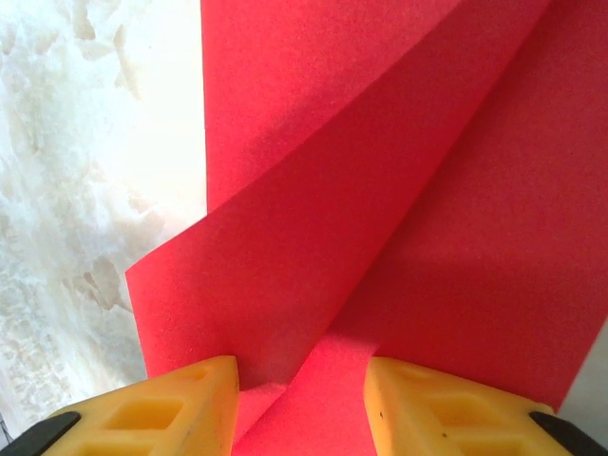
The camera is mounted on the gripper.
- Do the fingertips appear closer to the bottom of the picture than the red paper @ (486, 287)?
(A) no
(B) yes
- B
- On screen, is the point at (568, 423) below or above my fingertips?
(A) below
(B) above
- A
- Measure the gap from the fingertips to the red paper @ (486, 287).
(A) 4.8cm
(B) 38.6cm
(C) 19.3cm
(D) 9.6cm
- A
